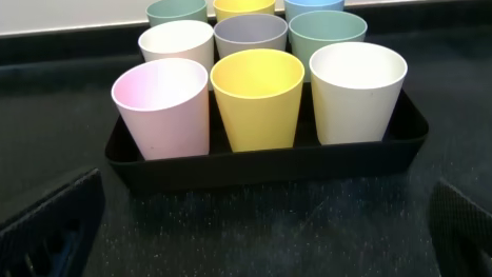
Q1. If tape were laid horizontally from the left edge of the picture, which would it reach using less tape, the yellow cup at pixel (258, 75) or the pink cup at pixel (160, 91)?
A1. the pink cup

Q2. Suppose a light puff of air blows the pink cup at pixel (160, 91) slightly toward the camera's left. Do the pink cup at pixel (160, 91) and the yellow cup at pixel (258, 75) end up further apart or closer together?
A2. further apart

